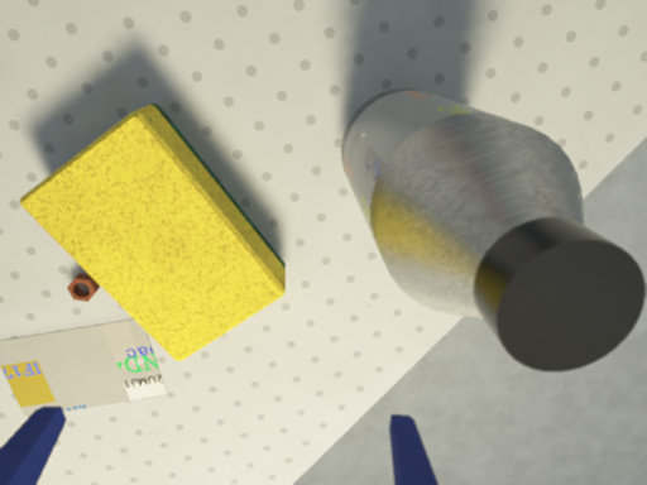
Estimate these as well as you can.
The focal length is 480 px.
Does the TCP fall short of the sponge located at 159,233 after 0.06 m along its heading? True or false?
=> True
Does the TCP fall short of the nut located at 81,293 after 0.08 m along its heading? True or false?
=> True
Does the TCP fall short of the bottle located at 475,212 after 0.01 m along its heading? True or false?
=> True
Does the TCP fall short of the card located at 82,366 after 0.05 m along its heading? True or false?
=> True
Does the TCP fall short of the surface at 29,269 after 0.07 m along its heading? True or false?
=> True
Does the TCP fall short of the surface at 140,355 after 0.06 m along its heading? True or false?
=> True
